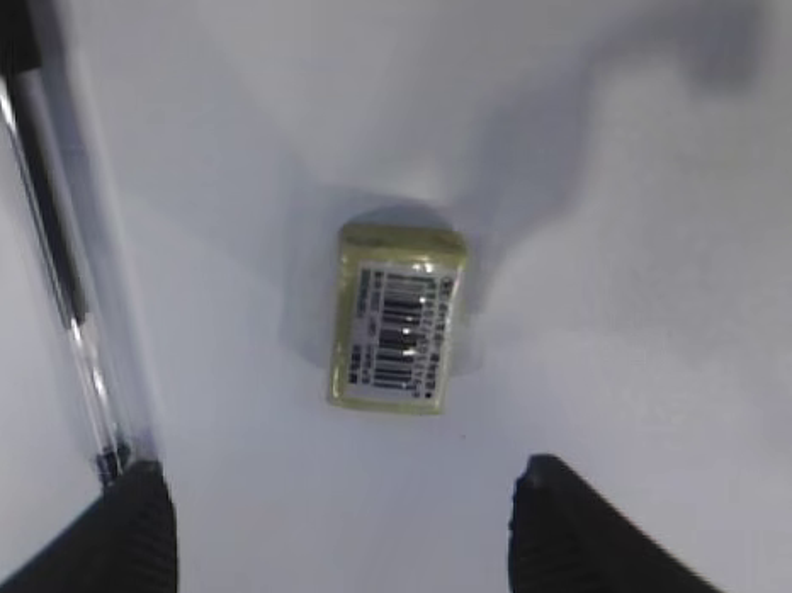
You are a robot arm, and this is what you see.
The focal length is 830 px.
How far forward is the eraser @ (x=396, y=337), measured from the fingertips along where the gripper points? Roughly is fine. ~0.03 meters
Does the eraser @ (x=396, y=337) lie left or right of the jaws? Right
